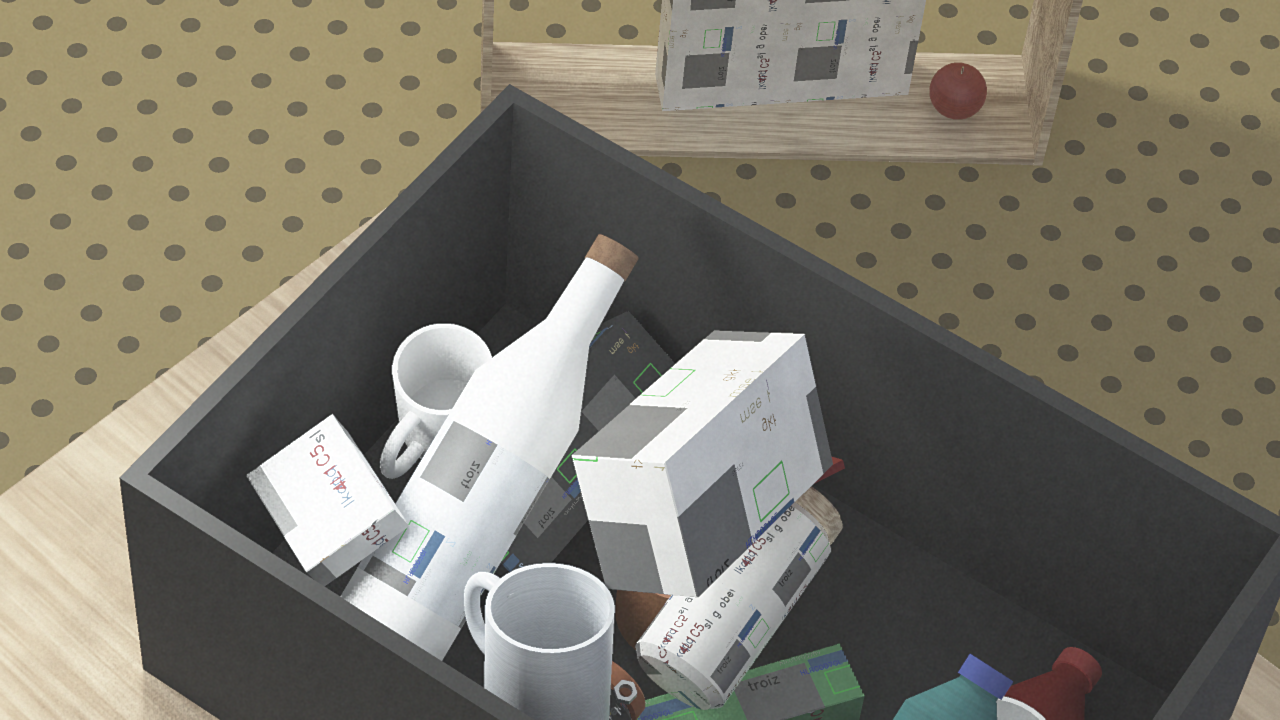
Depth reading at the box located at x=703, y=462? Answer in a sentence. I'd estimate 1.88 metres.
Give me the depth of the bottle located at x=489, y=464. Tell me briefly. Somewhere near 1.99 metres.
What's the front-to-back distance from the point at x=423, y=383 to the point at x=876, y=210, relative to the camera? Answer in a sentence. The point at x=876, y=210 is 1.44 metres farther back.
